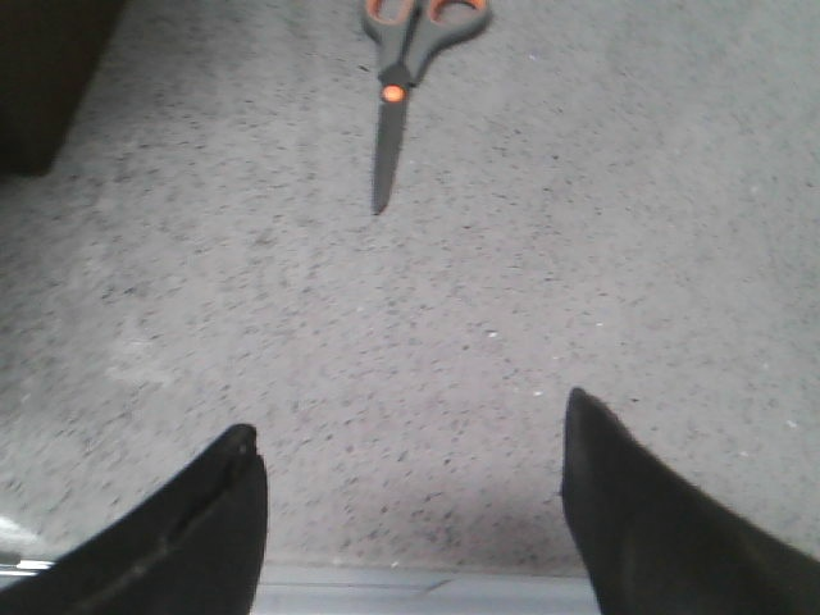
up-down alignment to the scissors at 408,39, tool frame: 8 centimetres up
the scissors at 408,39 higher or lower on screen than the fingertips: higher
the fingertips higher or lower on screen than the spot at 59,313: lower
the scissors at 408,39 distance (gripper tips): 33 centimetres
